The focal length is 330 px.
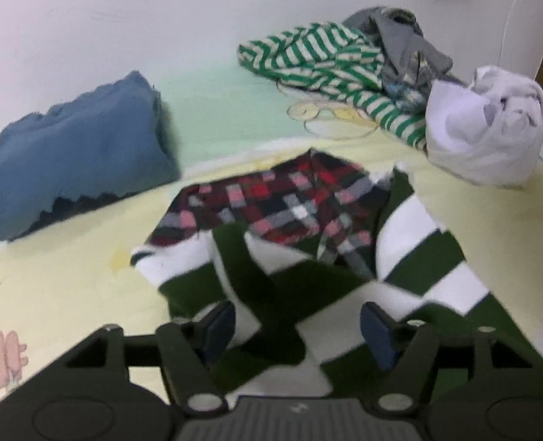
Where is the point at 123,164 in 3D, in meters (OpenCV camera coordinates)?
(-0.119, -0.044, 0.236)

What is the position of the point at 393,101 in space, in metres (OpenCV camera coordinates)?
(0.148, -0.149, 0.361)

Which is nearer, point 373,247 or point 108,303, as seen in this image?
point 108,303

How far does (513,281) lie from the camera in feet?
0.67

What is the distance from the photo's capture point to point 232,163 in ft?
0.98

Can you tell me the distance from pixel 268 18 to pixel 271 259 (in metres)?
0.40

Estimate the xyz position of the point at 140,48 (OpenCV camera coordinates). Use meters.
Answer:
(-0.182, -0.232, 0.370)

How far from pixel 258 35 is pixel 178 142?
0.762ft

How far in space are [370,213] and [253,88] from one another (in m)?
0.27

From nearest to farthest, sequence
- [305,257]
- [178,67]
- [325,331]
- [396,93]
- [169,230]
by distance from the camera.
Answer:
[325,331] → [305,257] → [169,230] → [396,93] → [178,67]

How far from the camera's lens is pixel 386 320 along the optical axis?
107 mm

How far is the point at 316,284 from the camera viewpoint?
17.7 cm

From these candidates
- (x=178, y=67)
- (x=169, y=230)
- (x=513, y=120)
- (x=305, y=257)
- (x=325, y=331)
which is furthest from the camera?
(x=178, y=67)

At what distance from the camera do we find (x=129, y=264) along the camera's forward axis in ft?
0.71

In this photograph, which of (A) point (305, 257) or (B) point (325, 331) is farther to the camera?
(A) point (305, 257)

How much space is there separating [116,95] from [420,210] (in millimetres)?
287

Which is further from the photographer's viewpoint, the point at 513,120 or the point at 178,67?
the point at 178,67

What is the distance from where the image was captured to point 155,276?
0.588ft

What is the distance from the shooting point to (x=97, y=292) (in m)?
0.20

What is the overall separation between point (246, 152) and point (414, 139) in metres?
0.18

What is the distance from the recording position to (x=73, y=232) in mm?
236

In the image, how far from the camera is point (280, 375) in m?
0.15

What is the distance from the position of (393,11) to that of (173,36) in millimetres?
311
